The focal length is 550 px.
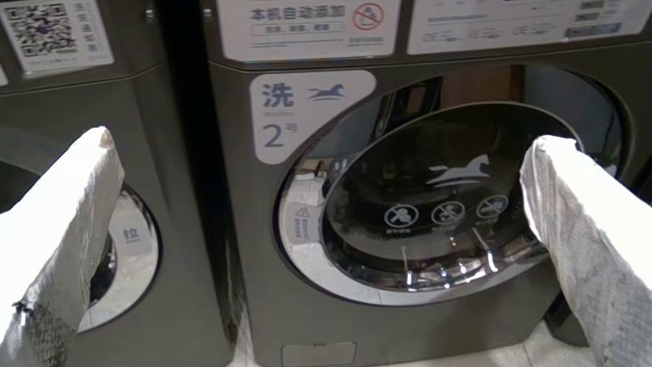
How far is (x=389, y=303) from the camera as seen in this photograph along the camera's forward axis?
3.558 feet

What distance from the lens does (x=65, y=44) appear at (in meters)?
0.571

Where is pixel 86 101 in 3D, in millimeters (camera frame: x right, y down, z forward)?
(-296, -101, 634)

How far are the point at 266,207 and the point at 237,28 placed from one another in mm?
321

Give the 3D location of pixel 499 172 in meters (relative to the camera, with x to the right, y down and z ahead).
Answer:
(0.261, -0.017, 0.858)

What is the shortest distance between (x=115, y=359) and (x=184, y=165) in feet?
1.947

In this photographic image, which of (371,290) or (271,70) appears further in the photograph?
(371,290)

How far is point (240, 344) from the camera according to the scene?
133.8 cm

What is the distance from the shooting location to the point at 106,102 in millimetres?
645

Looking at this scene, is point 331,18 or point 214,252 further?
point 214,252

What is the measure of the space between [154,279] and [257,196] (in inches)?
11.22

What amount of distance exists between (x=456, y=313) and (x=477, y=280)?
0.562ft

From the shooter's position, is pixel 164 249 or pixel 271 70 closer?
pixel 271 70

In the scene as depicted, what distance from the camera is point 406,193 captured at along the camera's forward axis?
2.856 ft

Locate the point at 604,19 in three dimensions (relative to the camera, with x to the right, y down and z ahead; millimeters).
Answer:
(320, -190, 660)

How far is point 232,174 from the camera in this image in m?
0.801

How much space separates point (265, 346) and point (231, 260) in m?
0.241

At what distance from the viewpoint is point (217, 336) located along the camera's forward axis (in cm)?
115.2

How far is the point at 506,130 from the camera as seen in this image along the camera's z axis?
31.32 inches

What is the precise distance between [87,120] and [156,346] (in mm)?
635

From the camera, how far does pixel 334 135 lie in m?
0.741
